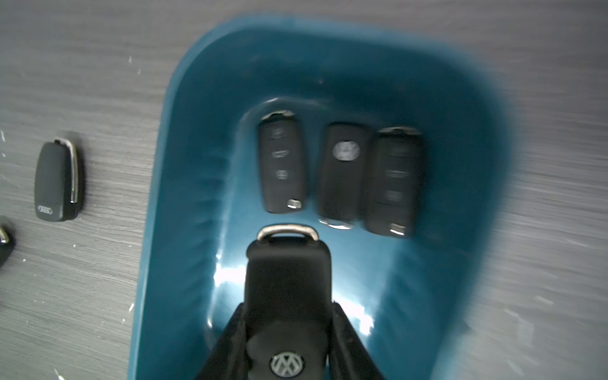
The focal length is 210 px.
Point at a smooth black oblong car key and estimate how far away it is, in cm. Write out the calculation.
Location: (58, 184)
Endpoints: (57, 221), (60, 138)
Size in pixels = sqrt((60 - 57)^2 + (221 - 138)^2) = 83 px
Real size: about 6.9 cm
Depth = focal length * real size / size in pixels = 210 * 6.9 / 83 = 17.5 cm
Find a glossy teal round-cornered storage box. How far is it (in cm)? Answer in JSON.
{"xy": [184, 307], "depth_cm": 15.4}
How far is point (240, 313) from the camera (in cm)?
8.3
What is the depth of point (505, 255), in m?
0.148
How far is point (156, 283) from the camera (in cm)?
12.1
